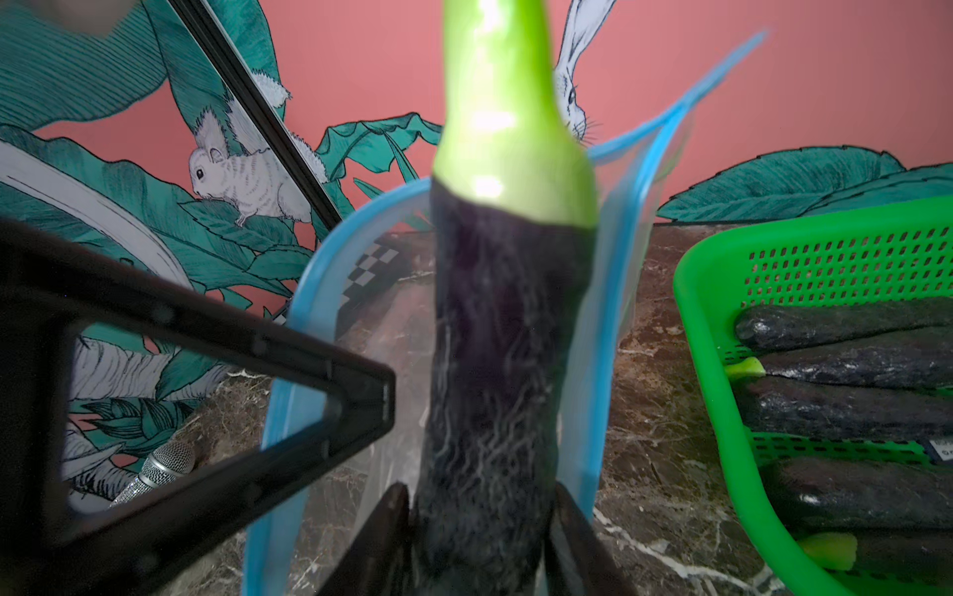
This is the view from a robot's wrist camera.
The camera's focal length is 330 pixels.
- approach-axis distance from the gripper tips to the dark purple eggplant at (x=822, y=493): 7.7 cm
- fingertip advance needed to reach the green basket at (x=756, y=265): 21.5 cm
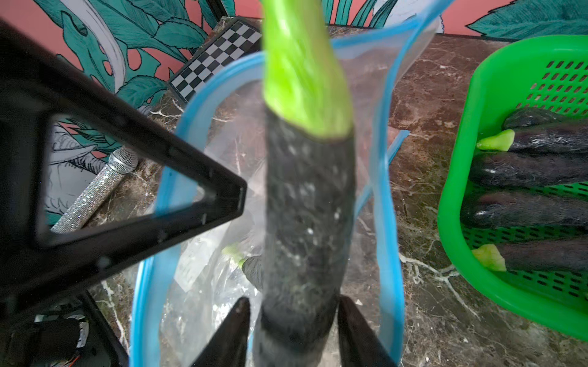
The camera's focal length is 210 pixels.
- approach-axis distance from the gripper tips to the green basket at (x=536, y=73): 19.6 cm
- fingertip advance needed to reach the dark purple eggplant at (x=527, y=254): 9.6 cm
